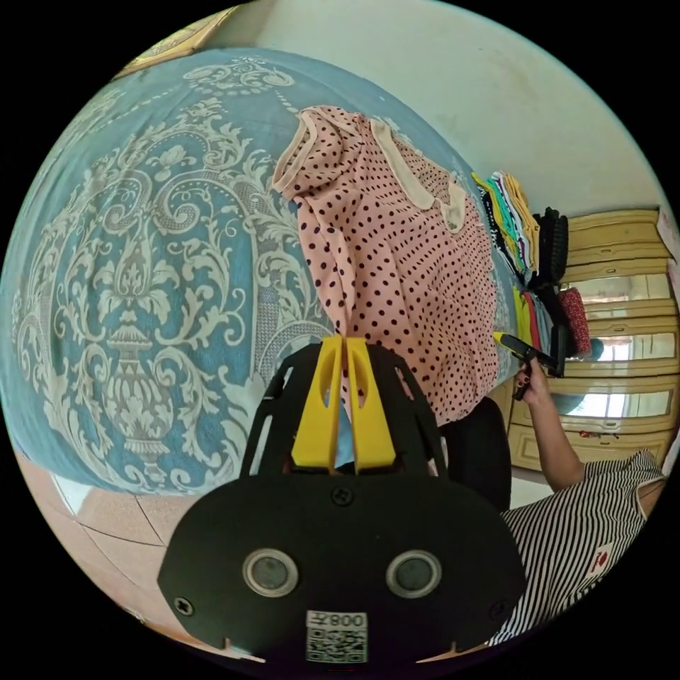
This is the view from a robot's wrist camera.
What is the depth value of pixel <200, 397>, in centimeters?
14.8 cm from the camera.
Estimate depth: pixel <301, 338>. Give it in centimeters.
The depth is 20.3 cm.
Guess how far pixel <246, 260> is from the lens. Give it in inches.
About 6.9 in.
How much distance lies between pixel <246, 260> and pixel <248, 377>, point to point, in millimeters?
Somewhere around 116 mm.
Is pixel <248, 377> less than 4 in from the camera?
No
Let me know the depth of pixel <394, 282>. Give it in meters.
Approximately 0.270 m.
